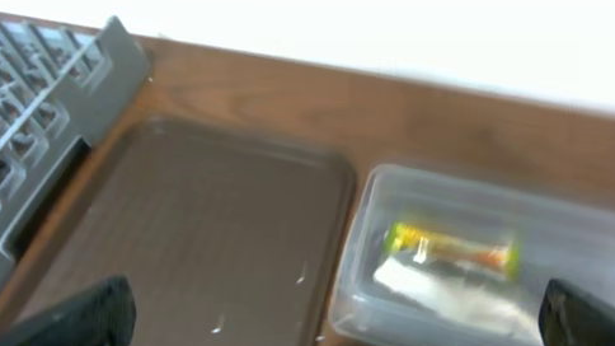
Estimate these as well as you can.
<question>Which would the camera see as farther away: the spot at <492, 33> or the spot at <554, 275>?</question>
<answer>the spot at <492, 33></answer>
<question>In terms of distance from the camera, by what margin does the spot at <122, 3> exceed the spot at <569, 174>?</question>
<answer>12.4 cm</answer>
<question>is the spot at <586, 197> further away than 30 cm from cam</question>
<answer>yes</answer>
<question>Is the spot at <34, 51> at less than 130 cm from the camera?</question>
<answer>yes</answer>
